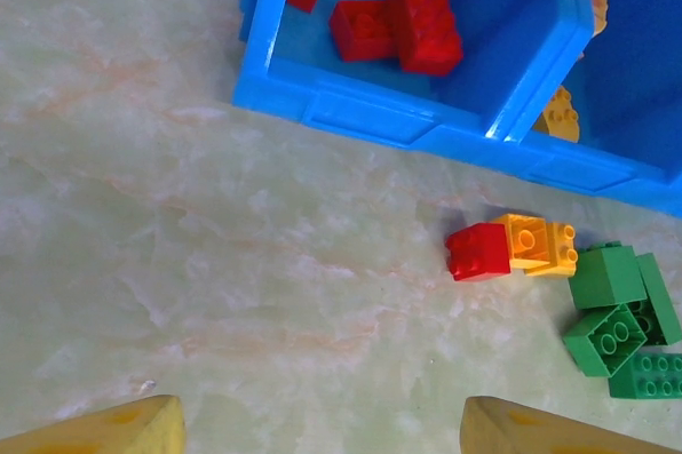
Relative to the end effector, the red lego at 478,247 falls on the right.
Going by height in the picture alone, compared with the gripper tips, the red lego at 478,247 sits higher.
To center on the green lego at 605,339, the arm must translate right.
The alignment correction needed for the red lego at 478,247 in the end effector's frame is 9.4 cm right and 5.9 cm down.
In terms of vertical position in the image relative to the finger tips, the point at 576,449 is further down.
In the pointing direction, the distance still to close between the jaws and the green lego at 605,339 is 17.2 cm.
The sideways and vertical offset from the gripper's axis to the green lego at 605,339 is 19.3 cm right and 12.9 cm down.
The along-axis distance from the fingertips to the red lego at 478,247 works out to 17.1 cm.
